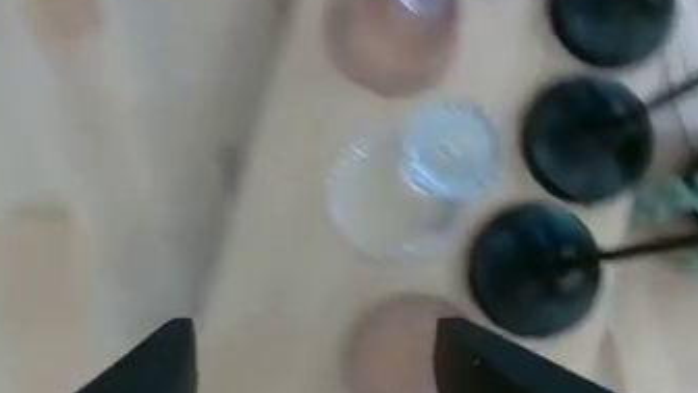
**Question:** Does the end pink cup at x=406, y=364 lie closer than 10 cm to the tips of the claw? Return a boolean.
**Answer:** false

